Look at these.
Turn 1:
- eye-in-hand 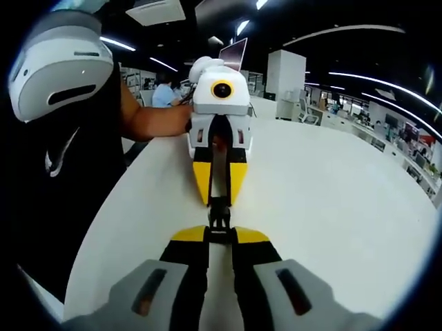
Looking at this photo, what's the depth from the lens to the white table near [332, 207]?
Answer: 15.2 cm
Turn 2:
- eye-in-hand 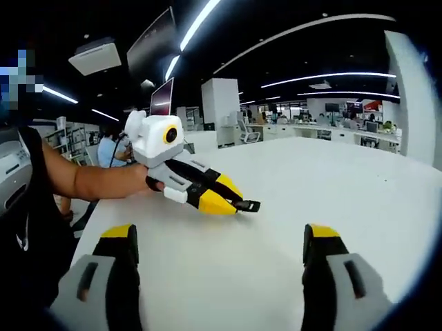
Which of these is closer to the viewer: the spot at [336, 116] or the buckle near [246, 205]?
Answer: the buckle near [246, 205]
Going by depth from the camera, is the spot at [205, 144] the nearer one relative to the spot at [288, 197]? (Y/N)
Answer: N
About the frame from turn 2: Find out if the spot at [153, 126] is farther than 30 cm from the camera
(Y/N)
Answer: N
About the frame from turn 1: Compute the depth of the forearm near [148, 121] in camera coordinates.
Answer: 33.1 cm
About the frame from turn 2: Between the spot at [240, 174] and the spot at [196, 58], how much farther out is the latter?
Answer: 262.5 cm
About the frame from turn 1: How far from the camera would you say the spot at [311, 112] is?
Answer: 264.1 cm
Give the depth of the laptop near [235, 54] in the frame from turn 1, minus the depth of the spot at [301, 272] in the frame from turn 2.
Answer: 54.6 cm
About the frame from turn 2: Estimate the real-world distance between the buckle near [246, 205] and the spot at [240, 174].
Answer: 18.4 cm
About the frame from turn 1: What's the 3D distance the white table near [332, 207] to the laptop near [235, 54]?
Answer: 82.9 cm
